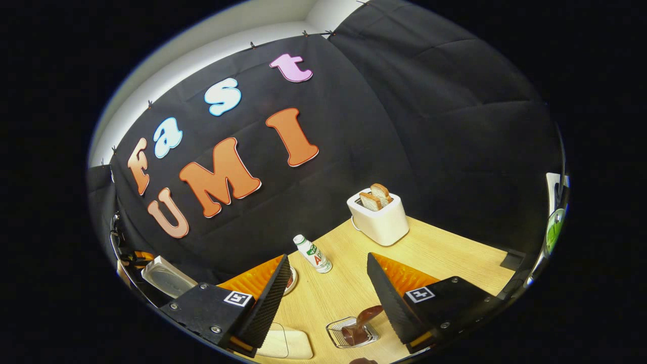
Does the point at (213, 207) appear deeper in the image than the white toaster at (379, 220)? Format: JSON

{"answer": true}

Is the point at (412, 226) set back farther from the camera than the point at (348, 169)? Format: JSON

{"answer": false}

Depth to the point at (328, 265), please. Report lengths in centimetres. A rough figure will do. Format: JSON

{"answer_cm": 51}

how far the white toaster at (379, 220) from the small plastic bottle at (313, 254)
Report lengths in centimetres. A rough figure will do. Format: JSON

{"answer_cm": 24}

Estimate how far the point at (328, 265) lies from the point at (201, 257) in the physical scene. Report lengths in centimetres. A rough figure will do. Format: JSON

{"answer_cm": 80}

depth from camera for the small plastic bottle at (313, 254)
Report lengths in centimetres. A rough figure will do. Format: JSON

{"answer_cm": 48}

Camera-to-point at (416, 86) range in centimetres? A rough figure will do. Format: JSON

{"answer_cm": 52}

